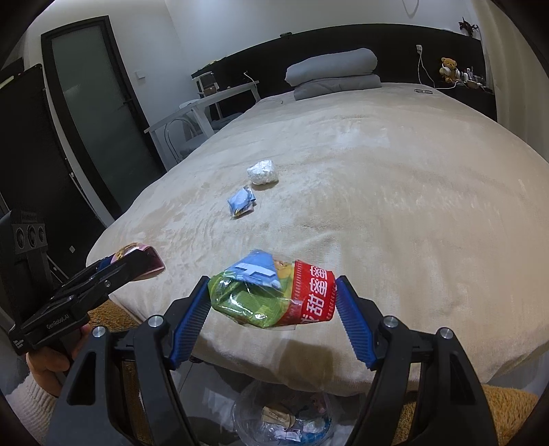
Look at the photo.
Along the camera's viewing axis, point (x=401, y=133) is 42.5cm out.
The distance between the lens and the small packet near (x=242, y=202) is 35.4cm.
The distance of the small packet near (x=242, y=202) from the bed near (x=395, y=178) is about 26.7cm.
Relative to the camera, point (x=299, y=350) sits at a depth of 18.3cm.
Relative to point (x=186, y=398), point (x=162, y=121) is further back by 66.3cm.
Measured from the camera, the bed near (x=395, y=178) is 30.9cm away.
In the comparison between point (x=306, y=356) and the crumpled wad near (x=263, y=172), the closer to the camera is point (x=306, y=356).
